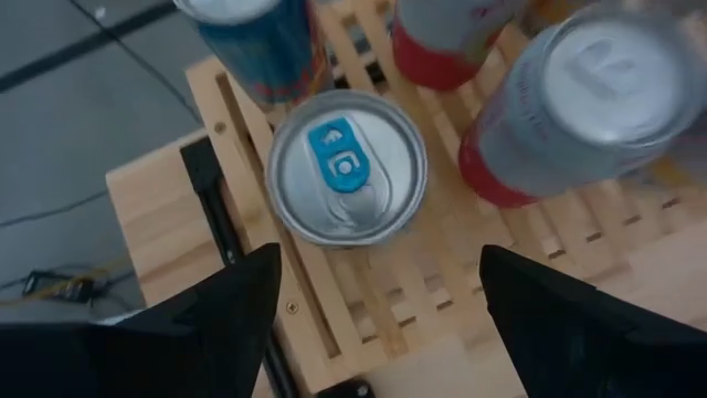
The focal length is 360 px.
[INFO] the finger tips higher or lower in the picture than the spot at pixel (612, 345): higher
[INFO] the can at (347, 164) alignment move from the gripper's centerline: left by 1.3 cm, up by 2.8 cm
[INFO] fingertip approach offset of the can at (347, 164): 1.6 cm
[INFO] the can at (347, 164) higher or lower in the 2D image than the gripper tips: higher
